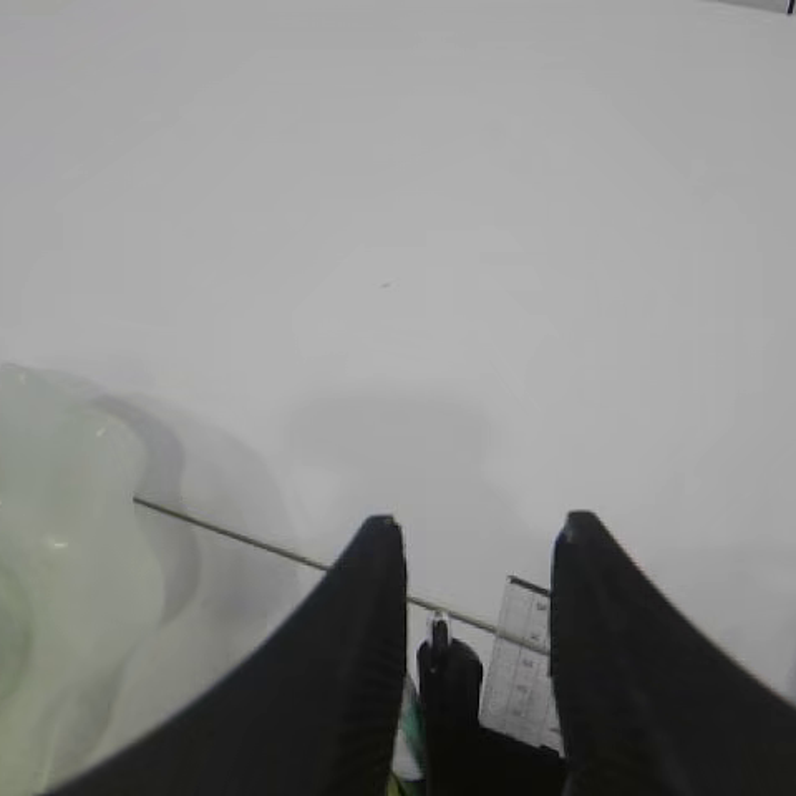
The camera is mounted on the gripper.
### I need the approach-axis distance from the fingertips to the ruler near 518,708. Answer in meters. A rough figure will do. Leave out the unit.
0.05

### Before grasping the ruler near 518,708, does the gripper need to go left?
No.

